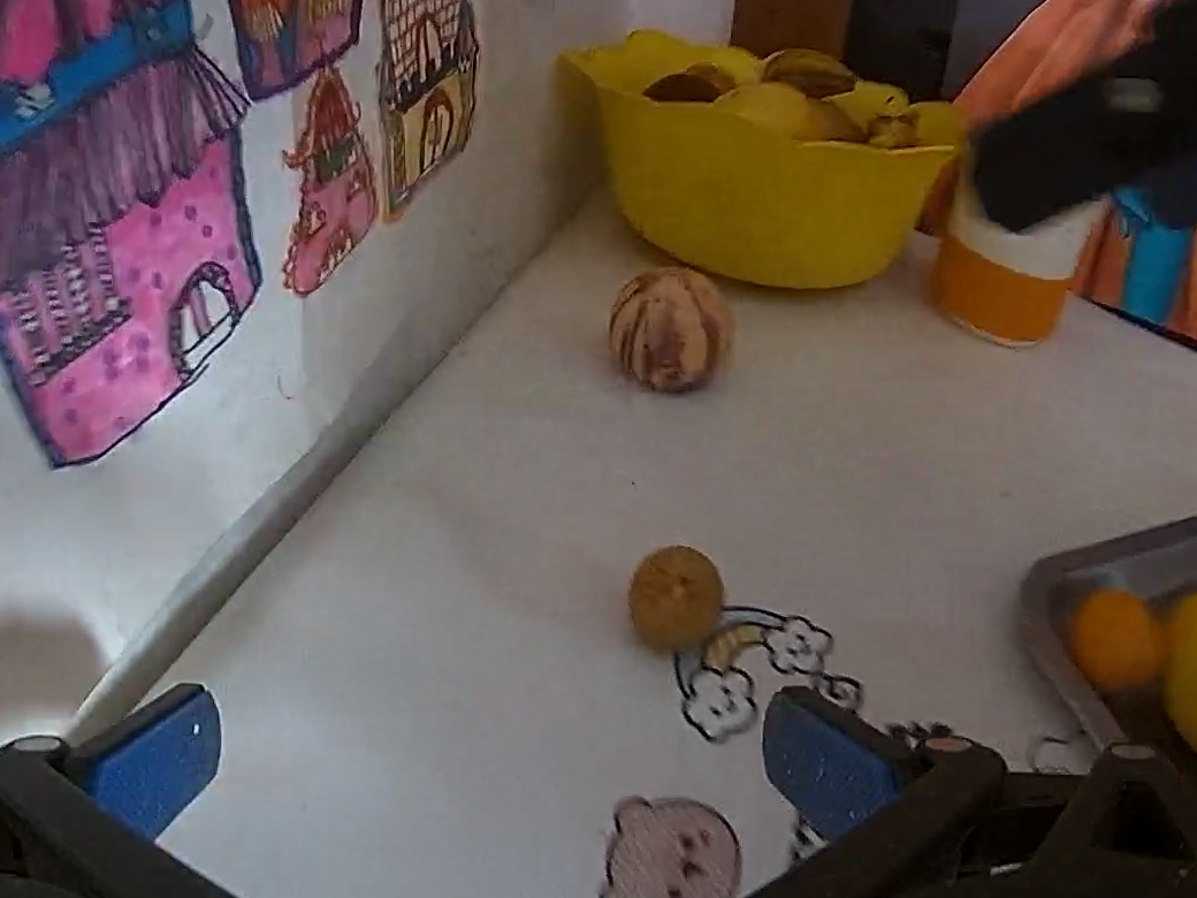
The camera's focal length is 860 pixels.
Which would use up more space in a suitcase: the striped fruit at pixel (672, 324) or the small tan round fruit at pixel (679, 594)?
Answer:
the striped fruit
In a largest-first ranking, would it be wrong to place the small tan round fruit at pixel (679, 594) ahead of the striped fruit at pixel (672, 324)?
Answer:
yes
